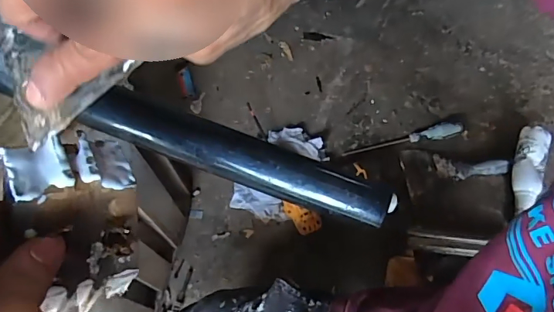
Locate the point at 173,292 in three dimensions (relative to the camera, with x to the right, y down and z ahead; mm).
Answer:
(-190, 249, 799)

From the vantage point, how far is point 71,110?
0.677 ft

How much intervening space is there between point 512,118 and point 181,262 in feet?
2.448

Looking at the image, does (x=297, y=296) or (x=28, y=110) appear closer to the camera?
(x=28, y=110)

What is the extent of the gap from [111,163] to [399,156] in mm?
726

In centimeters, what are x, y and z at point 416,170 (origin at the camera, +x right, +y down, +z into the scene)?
(28.2, 3.0, 87.9)

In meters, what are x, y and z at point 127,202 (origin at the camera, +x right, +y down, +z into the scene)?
(-0.088, 0.027, 0.257)

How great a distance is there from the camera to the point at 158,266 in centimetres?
74.7

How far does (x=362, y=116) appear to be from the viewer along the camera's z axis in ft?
3.113

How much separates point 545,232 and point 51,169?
11.06 inches

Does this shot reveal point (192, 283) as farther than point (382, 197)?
Yes

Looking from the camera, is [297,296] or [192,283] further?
[192,283]

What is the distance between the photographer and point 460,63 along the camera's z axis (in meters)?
0.997

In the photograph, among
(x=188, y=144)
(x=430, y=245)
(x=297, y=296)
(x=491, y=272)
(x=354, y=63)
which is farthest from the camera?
(x=354, y=63)

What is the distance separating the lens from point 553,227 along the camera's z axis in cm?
25.0

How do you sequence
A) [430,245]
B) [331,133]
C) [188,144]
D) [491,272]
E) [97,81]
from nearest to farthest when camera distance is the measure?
[97,81]
[491,272]
[188,144]
[430,245]
[331,133]

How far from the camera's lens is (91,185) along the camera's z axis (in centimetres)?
24.3

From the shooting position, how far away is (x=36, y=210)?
223 millimetres

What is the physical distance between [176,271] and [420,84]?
656 millimetres

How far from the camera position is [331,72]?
101.0cm

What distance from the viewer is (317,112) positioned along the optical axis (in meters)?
0.970

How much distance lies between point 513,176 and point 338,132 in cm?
34.6

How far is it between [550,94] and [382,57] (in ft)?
1.213
